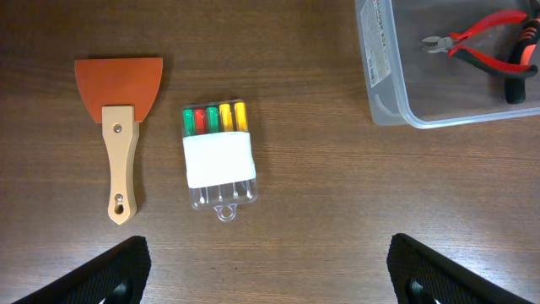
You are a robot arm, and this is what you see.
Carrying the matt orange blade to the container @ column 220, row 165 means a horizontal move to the right in the frame.
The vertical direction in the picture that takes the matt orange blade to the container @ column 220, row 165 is down.
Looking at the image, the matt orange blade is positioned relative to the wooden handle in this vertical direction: up.
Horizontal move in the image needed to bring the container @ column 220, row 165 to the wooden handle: left.
